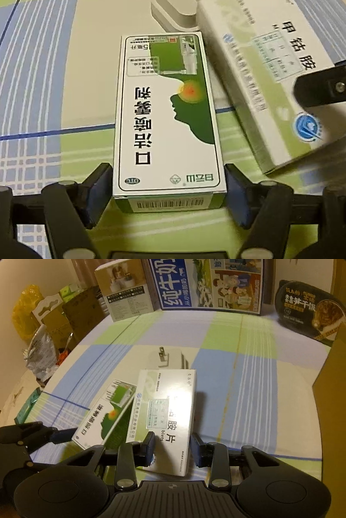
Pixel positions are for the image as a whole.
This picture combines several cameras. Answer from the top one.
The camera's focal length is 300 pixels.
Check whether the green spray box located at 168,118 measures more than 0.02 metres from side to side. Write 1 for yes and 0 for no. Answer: 1
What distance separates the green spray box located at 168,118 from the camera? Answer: 0.157 metres
